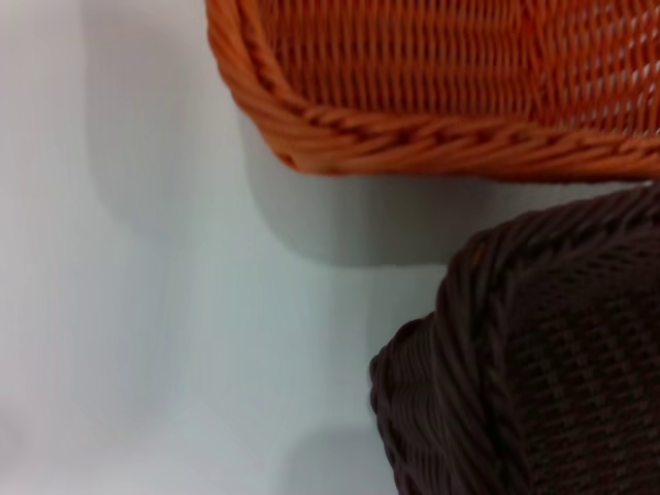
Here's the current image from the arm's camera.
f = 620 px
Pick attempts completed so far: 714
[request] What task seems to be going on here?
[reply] Handling woven baskets
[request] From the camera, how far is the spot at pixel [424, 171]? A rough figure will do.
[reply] 18 cm
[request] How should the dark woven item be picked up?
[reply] Grip it firmly by its thick braided rim without squeezing hard enough to bend the weave.
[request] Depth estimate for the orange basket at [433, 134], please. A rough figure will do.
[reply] 18 cm
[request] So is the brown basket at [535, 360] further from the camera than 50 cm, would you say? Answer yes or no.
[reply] No
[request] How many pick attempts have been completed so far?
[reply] 714 pick attempts have been completed so far.
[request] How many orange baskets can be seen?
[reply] There is one orange basket.
